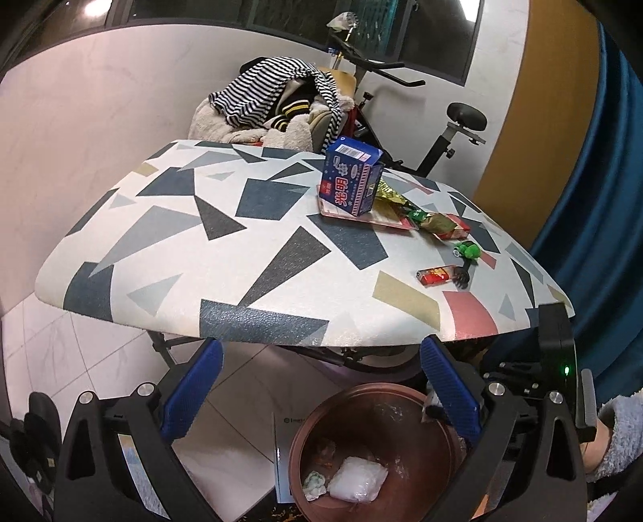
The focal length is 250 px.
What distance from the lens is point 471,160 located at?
110.8 centimetres

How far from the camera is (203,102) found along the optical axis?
79.8 cm

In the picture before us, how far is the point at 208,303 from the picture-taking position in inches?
8.30

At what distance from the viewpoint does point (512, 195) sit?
0.631m

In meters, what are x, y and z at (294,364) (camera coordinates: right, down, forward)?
(-0.074, 0.291, 0.695)

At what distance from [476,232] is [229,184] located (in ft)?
1.720

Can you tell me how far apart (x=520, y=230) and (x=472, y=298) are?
644 millimetres

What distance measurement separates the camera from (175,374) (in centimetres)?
7.6

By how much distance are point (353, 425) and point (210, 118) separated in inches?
44.43

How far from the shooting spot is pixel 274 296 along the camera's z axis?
0.770 ft

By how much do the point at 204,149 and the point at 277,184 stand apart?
0.909 ft

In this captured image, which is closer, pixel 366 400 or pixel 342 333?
pixel 342 333

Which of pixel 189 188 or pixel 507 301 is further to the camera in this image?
pixel 189 188

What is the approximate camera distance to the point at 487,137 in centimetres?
98.8

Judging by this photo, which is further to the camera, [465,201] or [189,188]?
[465,201]

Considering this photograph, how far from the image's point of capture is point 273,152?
0.599m

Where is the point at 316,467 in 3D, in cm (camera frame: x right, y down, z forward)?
(-0.7, 43.1, 40.2)

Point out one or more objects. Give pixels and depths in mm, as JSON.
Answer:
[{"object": "exercise bike", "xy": [450, 133], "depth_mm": 918}, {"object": "blue box", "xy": [354, 179], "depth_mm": 337}, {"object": "red packet", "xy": [436, 276], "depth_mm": 298}, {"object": "green toy", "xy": [468, 251], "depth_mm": 352}, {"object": "bin", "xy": [362, 392], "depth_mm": 335}, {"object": "patterned table", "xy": [225, 225], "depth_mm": 305}]
